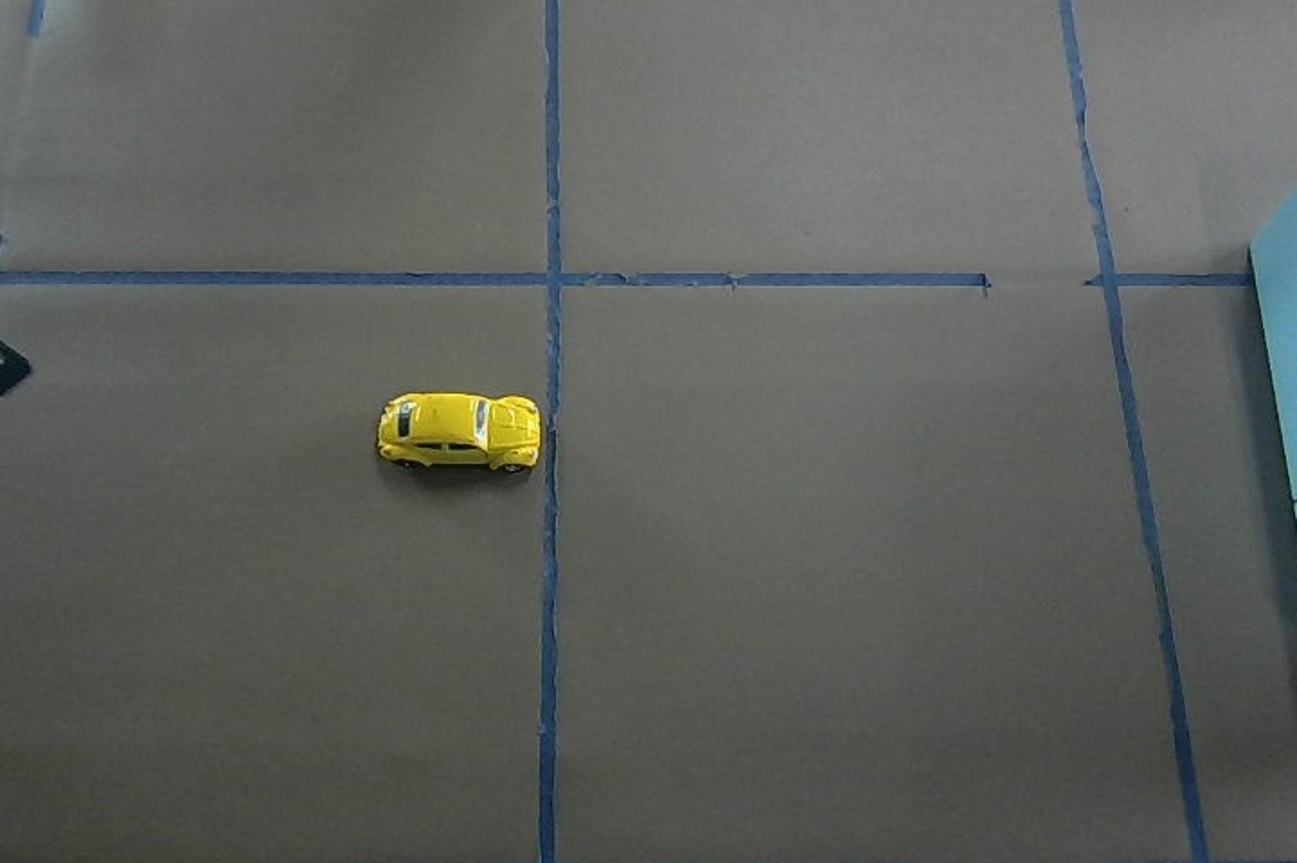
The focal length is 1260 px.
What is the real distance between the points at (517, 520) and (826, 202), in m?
0.332
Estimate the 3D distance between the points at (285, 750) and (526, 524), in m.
0.208
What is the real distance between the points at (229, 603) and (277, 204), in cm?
29.7
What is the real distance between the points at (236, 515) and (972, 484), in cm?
49.4
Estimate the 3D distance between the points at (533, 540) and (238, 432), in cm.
21.6
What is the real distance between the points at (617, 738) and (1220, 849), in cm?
37.2
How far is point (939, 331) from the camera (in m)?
0.890
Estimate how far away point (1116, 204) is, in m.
0.924
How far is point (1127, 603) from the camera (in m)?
0.818
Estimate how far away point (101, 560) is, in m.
0.824
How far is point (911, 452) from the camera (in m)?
0.855
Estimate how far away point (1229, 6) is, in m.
0.987
